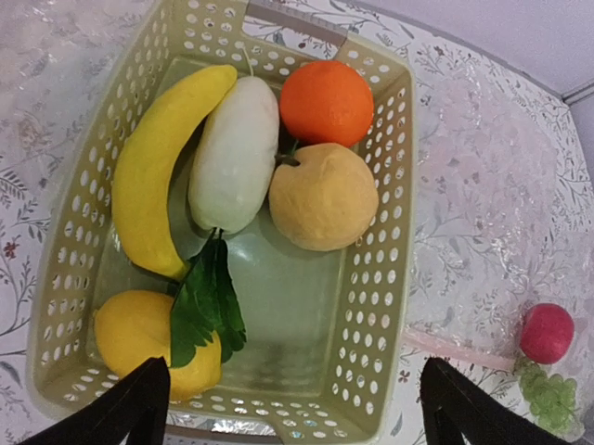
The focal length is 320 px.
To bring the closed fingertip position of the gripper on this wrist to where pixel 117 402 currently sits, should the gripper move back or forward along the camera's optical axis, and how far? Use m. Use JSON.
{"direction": "back", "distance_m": 0.031}

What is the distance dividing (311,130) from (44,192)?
21.8cm

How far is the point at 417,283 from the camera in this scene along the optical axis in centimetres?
28.9

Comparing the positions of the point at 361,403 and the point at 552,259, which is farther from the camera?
the point at 552,259

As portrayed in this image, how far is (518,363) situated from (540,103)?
19.43 inches

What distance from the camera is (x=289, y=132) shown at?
241 millimetres

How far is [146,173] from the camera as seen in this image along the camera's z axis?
0.164m

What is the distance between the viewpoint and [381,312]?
198 millimetres

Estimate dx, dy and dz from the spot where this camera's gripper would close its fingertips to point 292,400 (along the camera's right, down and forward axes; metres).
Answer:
(-0.001, 0.089, 0.125)

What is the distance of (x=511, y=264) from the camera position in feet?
1.126

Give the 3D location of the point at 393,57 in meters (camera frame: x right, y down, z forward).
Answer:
(0.082, -0.132, 0.228)

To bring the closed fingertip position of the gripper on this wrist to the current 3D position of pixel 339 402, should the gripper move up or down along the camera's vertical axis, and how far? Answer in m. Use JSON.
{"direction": "down", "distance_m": 0.086}

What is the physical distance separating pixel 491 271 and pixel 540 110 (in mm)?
393

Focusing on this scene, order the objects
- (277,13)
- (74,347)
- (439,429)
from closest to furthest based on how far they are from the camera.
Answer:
(439,429), (74,347), (277,13)

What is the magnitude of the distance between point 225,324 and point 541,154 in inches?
21.99

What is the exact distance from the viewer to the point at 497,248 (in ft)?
1.107

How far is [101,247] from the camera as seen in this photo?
19.8 cm

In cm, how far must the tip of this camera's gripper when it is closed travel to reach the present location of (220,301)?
11.7

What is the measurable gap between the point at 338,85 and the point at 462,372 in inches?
12.49

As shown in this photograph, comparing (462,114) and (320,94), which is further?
(462,114)

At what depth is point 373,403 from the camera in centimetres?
17.5

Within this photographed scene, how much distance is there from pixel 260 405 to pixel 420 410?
17.9 cm

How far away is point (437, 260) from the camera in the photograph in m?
0.302

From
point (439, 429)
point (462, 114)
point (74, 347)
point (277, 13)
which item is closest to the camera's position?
point (439, 429)

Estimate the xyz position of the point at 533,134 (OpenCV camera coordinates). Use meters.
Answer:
(0.416, -0.145, 0.429)

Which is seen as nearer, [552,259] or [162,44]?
[162,44]

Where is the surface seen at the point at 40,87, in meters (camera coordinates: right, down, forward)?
(-0.231, -0.119, 0.207)
